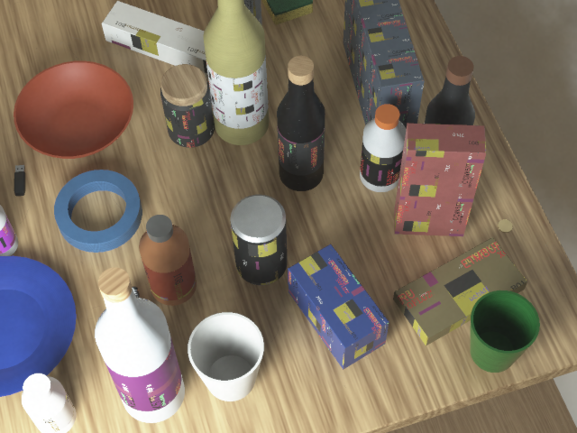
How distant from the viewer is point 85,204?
4.548 ft

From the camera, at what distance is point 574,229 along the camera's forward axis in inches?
69.44

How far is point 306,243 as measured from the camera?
135.3 centimetres

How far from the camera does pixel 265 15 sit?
1545 mm

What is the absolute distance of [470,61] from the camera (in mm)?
1206

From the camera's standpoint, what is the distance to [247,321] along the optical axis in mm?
1196

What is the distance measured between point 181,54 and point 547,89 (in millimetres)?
627

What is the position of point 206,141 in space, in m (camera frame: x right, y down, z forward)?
(-0.112, -0.103, 1.425)

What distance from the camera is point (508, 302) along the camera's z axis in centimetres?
122.9

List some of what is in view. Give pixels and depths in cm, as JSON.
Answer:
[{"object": "jar", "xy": [187, 105], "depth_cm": 134.6}, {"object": "box", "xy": [456, 290], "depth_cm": 128.9}]

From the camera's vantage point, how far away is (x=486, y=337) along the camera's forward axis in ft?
4.196

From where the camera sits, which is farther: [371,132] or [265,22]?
[265,22]

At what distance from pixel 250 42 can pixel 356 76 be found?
234 mm

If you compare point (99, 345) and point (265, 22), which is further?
point (265, 22)

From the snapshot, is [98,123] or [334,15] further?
[334,15]

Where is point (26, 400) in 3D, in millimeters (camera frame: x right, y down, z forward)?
(-293, 206, 1163)

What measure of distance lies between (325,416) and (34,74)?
65.5 cm

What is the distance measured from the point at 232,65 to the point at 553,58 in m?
0.625
